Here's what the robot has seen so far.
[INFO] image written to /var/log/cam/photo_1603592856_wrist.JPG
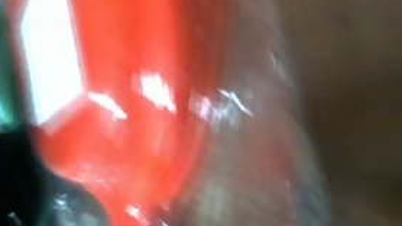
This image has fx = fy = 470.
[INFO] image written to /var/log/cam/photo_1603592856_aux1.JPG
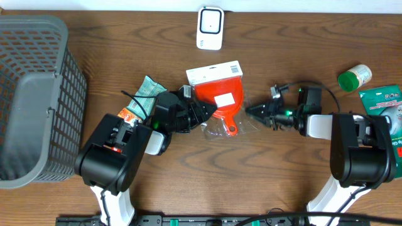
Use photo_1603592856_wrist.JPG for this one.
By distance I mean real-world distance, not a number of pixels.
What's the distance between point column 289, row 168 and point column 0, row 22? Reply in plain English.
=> My estimate is 31 cm.
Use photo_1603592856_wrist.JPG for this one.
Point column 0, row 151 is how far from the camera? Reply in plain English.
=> Around 23 cm.
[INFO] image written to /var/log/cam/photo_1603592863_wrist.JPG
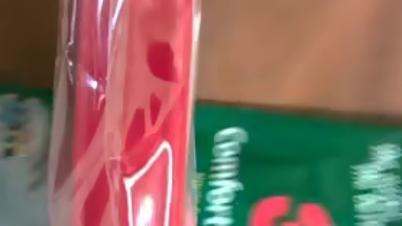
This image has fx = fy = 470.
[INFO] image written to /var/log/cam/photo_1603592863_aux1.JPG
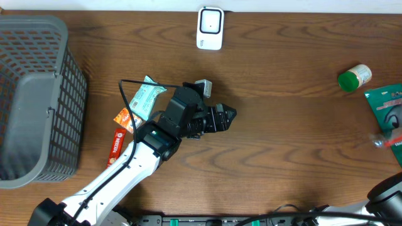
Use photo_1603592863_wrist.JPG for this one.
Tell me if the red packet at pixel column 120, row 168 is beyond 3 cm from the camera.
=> Yes
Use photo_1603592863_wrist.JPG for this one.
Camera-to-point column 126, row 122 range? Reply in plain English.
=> Roughly 7 cm.
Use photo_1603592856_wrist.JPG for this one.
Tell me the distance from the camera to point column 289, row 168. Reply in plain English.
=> It's roughly 9 cm from the lens.
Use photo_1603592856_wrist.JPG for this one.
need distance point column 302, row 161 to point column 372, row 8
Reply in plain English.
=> Somewhere around 3 cm.
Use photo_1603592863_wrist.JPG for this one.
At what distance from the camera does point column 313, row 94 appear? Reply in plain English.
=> That's 23 cm.
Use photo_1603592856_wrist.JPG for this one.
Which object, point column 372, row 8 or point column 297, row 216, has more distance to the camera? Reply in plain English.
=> It would be point column 297, row 216.
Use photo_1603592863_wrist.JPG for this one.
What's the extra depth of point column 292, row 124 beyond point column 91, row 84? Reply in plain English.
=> 15 cm more distance.
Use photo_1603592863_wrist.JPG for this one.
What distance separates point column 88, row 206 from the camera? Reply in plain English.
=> 7 cm, roughly.
